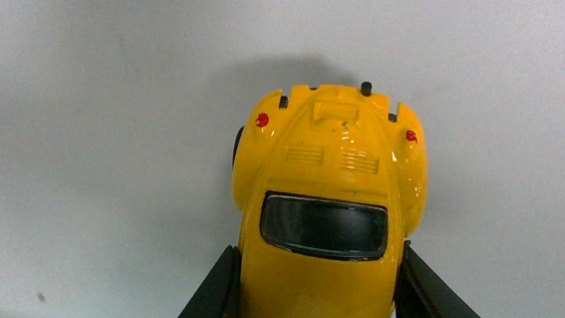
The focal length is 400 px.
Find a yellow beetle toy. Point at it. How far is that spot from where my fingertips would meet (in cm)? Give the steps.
Where the fingertips would meet: at (307, 250), depth ≈ 10.2 cm
Yellow beetle toy: at (328, 231), depth ≈ 8.0 cm
Ahead = object depth − fingertip depth = 8.0 − 10.2 = -2.2 cm
Right of the fingertips ≈ 0.2 cm
Down from the fingertips ≈ -0.8 cm
Distance = √(ahead² + right² + down²) = √((-2.2)² + 0.2² + (-0.8)²) = 2.3 cm
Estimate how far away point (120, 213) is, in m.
0.168
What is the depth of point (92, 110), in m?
0.146
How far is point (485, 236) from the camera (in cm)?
13.8
